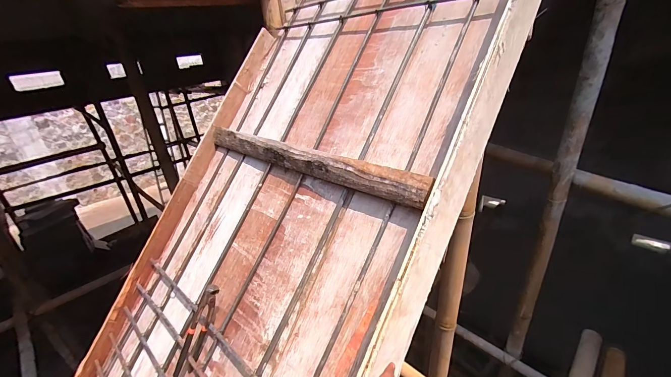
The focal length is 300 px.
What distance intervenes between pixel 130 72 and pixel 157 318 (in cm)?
184.7

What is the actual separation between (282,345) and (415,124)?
20.97 inches

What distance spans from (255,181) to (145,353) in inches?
23.24

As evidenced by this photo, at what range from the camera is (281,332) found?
62.0 cm

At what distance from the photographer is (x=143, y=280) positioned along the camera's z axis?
989 mm

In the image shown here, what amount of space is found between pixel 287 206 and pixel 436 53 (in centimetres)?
50.3

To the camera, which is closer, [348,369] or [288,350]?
[348,369]

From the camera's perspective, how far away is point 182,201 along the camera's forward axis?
103.7 centimetres

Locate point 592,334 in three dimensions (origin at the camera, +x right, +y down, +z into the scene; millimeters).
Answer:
(1310, 744, 1531)

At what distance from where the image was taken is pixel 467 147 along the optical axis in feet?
1.693

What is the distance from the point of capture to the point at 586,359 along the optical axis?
1.456 m

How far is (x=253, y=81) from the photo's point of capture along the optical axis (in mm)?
1106

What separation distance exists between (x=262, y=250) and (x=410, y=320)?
38.8 cm

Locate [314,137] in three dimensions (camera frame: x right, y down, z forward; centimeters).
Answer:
(-5.6, -13.7, 81.0)

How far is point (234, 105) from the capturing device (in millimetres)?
1094

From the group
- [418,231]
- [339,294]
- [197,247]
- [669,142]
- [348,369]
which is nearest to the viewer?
[418,231]

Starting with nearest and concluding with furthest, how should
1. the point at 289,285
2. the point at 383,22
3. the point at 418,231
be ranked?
the point at 418,231
the point at 289,285
the point at 383,22

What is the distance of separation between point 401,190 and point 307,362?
14.48 inches

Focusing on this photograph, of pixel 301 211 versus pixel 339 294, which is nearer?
pixel 339 294

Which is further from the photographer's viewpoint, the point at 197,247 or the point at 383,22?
the point at 197,247

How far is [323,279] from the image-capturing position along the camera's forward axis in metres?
0.615

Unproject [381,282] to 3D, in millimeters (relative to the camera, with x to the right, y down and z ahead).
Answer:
(82, 170, 543)

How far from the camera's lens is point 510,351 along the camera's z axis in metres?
1.748
